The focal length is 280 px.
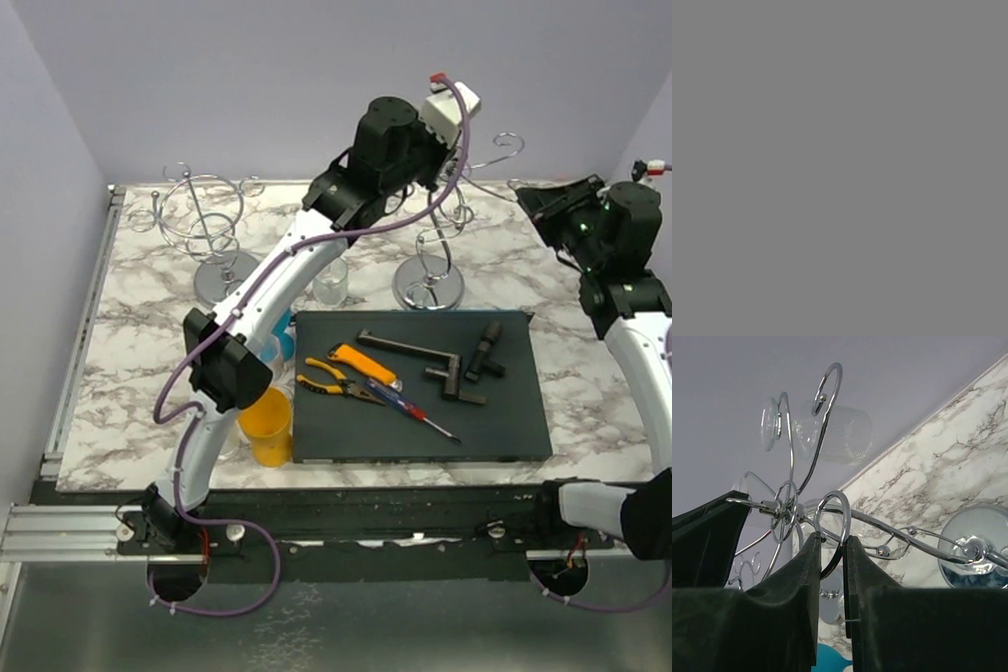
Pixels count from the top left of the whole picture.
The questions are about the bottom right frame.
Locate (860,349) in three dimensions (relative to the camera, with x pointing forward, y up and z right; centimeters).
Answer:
(44.6, 25.3, 3.4)

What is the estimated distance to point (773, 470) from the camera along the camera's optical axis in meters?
0.73

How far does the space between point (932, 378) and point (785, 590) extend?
52.4cm

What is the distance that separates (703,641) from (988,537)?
442 millimetres

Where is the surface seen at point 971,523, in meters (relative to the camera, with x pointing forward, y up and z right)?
(0.431, -0.032, 0.210)

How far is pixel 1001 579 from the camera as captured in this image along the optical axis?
36.9cm

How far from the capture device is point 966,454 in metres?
0.47

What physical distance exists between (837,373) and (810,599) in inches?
17.97

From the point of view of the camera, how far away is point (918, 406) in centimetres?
55.7

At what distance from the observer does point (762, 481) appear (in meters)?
0.74

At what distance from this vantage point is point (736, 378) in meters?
0.48

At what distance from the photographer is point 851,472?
29.61 inches

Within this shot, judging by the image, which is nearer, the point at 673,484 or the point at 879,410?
the point at 879,410

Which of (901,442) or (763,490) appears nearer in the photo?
(901,442)

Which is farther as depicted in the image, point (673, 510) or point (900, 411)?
point (673, 510)

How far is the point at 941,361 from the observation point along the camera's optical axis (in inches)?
18.38

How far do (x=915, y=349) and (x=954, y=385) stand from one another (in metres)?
0.12

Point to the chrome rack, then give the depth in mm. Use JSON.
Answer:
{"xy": [987, 546], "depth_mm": 400}
